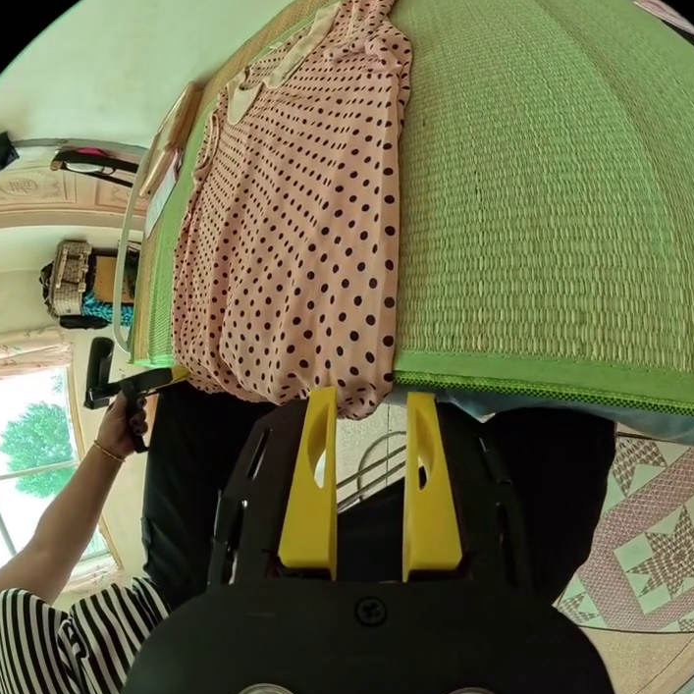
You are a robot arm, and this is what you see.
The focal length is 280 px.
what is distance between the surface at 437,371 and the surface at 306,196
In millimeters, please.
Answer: 206mm
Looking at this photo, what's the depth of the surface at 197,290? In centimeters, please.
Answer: 41.1cm
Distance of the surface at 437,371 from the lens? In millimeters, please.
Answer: 161mm
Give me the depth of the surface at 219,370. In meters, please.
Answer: 0.340m
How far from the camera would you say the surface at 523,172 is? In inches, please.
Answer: 5.4in
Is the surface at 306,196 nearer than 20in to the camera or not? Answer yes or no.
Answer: yes
